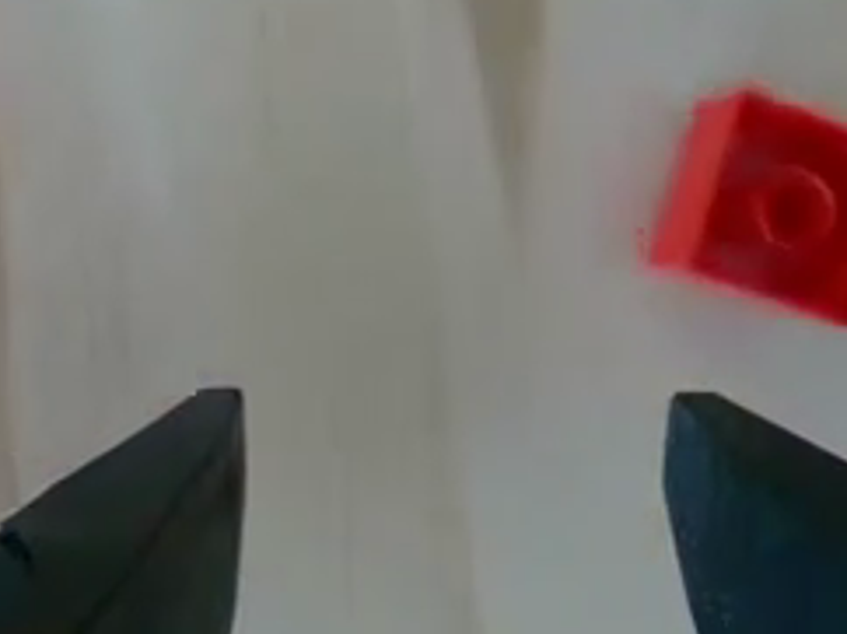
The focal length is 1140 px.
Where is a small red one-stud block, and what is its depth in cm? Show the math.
Position in the image: (771, 229)
Endpoints: (752, 294), (811, 110)
Apparent size = √((811 − 752)² + (294 − 110)²) = 193 px
Real size ≈ 3.1 cm
Distance = focal length × real size ÷ apparent size = 1140 × 3.1 ÷ 193 = 18.3 cm
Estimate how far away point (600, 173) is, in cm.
20.4
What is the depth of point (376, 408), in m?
0.200
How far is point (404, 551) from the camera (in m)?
0.201
